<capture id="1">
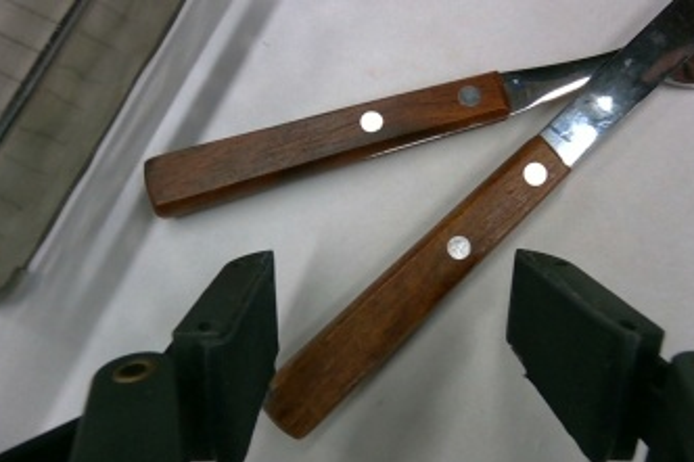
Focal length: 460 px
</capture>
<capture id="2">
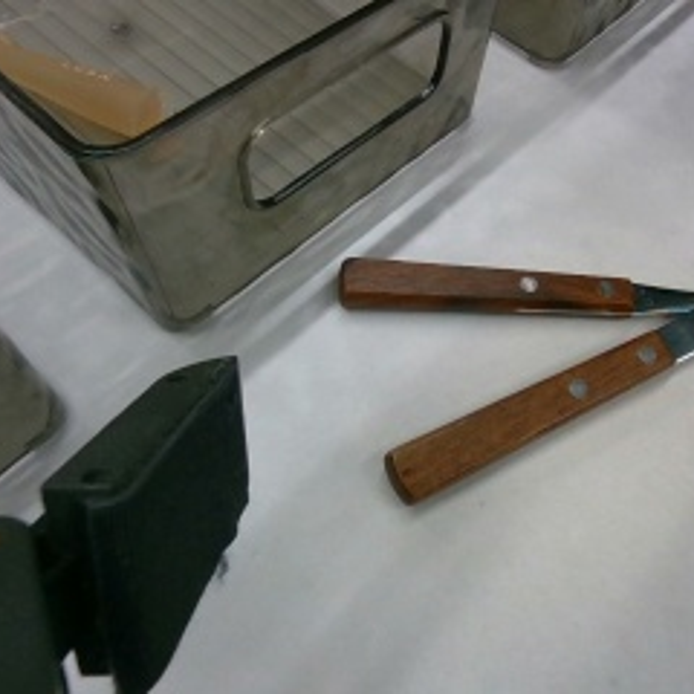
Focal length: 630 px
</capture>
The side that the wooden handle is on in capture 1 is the left.
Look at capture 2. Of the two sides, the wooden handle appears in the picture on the right.
